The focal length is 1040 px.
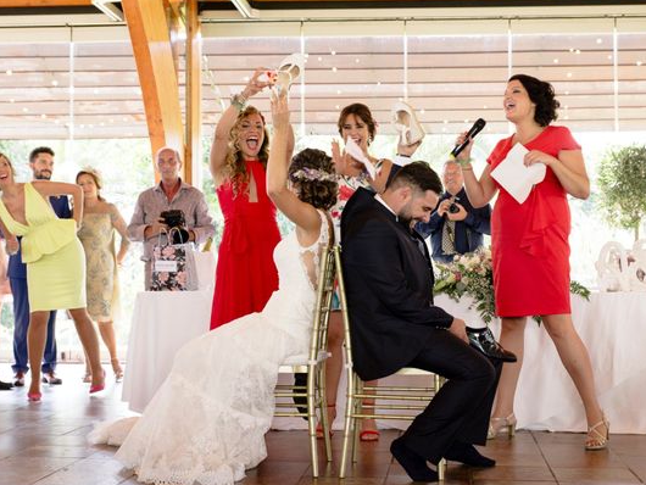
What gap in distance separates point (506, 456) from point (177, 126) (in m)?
5.30

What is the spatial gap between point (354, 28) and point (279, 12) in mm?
664

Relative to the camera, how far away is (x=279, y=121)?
12.7ft

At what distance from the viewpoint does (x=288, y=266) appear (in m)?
4.02

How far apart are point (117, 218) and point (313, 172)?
422 cm

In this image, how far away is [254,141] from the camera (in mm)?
4798

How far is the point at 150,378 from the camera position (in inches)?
215

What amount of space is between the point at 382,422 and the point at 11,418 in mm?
2044

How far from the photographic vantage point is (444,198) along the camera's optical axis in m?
6.22

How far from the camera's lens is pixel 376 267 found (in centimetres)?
374

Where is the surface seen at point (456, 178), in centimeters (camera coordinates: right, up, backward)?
(80, 39, -628)

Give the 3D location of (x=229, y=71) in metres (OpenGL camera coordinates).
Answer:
(-0.85, 1.55, -9.46)

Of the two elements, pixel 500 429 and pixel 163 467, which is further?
pixel 500 429

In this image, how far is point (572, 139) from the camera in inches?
186

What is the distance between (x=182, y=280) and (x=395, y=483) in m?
2.16

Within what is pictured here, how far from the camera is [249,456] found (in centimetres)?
400

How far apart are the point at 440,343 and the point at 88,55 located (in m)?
6.77

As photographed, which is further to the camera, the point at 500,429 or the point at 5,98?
the point at 5,98

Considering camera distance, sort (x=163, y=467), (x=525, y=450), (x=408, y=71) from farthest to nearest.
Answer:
(x=408, y=71)
(x=525, y=450)
(x=163, y=467)

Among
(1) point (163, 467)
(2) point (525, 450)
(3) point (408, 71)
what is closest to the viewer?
(1) point (163, 467)

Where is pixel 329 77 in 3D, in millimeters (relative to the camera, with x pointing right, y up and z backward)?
(60, 1490, -9412)

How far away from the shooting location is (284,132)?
3862 mm

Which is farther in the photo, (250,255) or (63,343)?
(63,343)
